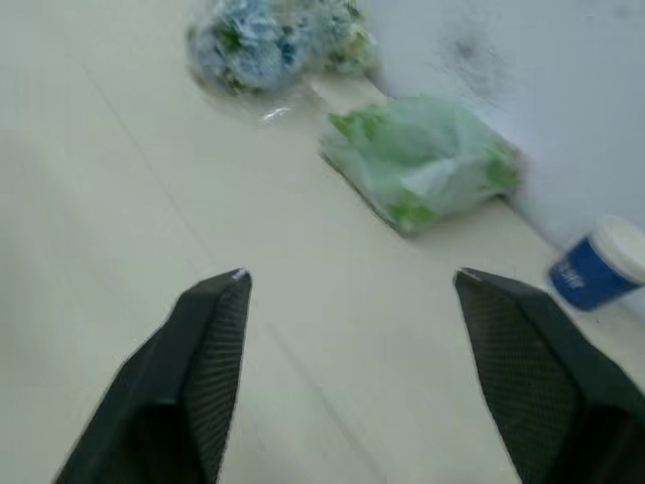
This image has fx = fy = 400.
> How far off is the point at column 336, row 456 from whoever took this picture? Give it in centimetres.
About 23.6 cm.
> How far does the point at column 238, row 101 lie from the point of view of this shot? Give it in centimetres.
About 42.9 cm.
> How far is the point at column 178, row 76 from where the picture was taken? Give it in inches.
About 16.4 in.
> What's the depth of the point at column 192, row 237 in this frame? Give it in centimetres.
About 29.2 cm.
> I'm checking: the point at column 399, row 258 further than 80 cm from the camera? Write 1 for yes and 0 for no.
0
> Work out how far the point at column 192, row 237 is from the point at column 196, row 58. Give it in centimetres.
About 23.2 cm.
